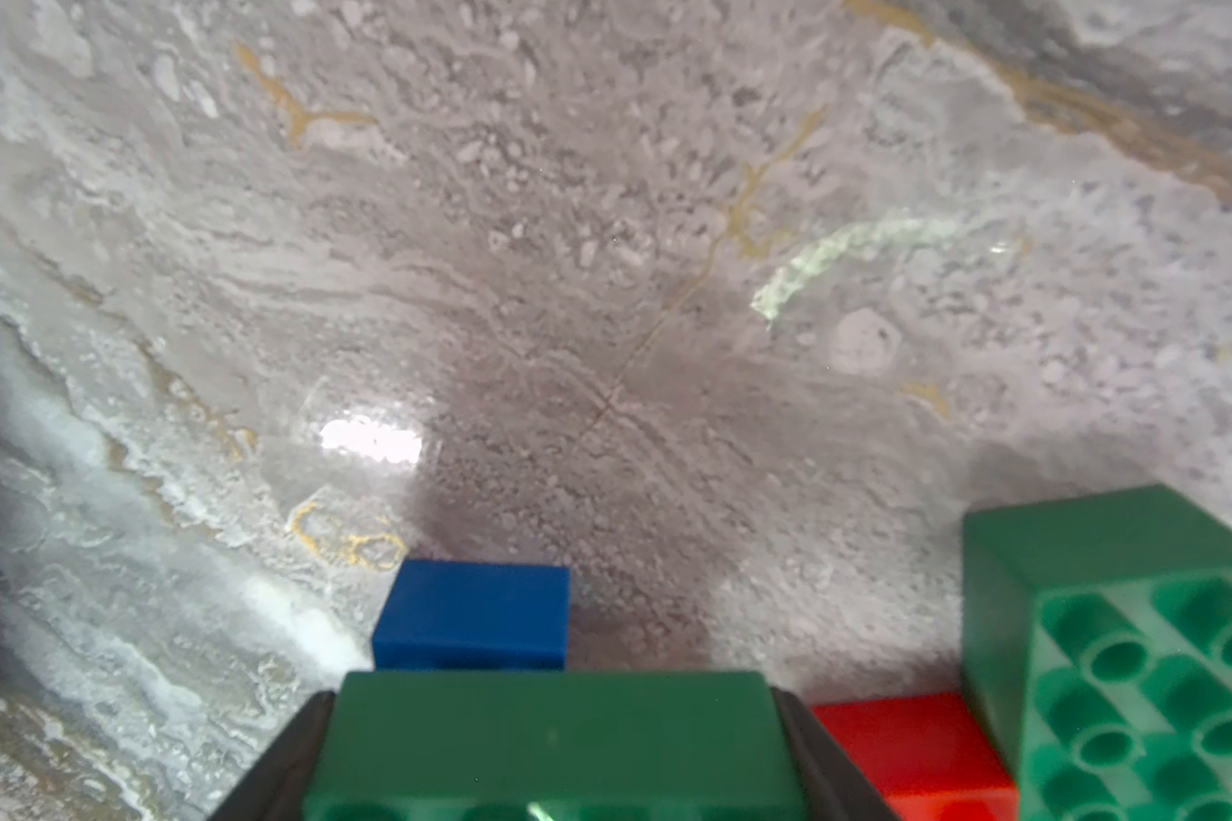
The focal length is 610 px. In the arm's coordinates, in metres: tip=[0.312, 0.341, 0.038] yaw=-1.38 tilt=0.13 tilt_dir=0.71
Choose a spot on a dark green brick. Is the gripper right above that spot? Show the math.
Dark green brick: at (552, 757)
Where the gripper would land: (550, 728)
Error right in the picture ≈ 0.001 m
Error up in the picture ≈ 0.010 m, after correcting for the viewing angle (in raw pixels, the point is below the landing spot)
Picture right, in the arm's axes = (cos(yaw), sin(yaw)) = (cos(-1.38), sin(-1.38)) = (0.190, -0.982)
Picture up, in the arm's axes = (-sin(yaw), cos(yaw)) = (0.982, 0.190)
Move = error right × picture right + error up × picture up = 0.001 × (0.190, -0.982) + 0.010 × (0.982, 0.190) = (0.010, 0.001) m
Goal = tip + move = (0.312, 0.341) + (0.010, 0.001) = (0.322, 0.342) m
Distance to move = √(0.010² + 0.001²) = 0.010 m
Lined up (within 0.02 m)? 0.010 < 0.02, so yes
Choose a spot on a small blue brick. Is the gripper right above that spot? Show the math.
Small blue brick: at (470, 613)
Where the gripper would land: (550, 728)
Error right in the picture ≈ -0.014 m
Error up in the picture ≈ 0.010 m
Picture right, in the arm's axes = (cos(yaw), sin(yaw)) = (cos(-1.38), sin(-1.38)) = (0.190, -0.982)
Picture up, in the arm's axes = (-sin(yaw), cos(yaw)) = (0.982, 0.190)
Move = error right × picture right + error up × picture up = -0.014 × (0.190, -0.982) + 0.010 × (0.982, 0.190) = (0.007, 0.016) m
Goal = tip + move = (0.312, 0.341) + (0.007, 0.016) = (0.319, 0.357) m
Distance to move = √(0.007² + 0.016²) = 0.017 m
Lined up (within 0.02 m)? 0.017 < 0.02, so yes
